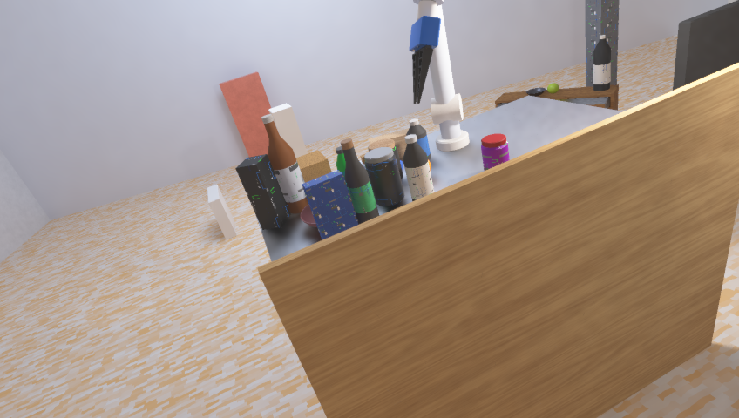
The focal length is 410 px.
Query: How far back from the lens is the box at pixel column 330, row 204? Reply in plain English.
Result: Approximately 39.7 inches.
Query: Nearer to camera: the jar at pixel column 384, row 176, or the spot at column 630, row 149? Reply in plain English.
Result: the spot at column 630, row 149
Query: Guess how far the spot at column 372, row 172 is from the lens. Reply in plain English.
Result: The camera is 43.7 inches from the spot at column 372, row 172.
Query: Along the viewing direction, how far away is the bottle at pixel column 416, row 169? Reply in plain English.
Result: Around 42.0 inches.
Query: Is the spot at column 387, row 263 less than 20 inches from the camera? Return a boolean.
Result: false
